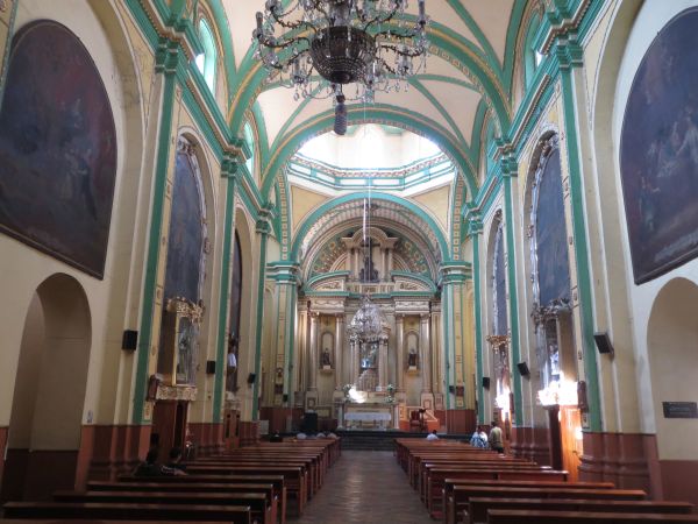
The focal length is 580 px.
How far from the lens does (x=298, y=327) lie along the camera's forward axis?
28.8m

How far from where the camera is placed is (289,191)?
24.4 meters

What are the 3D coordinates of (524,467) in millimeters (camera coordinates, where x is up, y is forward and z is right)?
(-3018, 8562, 2574)

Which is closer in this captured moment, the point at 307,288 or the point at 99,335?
the point at 99,335

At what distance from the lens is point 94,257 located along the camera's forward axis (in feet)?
26.4

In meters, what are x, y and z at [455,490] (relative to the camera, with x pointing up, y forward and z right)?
(-2.38, 6.06, 1.11)

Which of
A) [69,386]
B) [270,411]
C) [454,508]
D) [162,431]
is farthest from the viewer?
[270,411]

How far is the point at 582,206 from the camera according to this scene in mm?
8828

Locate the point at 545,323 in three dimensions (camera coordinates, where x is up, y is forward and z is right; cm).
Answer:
(-112, 1068, 359)

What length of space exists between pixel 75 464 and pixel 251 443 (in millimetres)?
8684

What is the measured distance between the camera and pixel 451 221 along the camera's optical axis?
78.9ft

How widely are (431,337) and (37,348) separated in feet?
73.2

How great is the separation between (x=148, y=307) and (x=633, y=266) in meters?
7.02

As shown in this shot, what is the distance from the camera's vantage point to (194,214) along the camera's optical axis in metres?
12.0

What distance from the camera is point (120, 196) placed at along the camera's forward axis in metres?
8.87

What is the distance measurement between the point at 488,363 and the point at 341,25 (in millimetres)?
12049

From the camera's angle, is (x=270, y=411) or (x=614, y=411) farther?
(x=270, y=411)

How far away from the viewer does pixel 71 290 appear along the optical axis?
7.79m

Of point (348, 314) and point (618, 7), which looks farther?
point (348, 314)

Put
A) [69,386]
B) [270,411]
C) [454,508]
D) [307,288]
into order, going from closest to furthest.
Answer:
[454,508] → [69,386] → [270,411] → [307,288]

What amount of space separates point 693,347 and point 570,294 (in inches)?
101

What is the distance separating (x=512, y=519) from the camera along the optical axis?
4285mm

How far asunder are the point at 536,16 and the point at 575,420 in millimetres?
7886
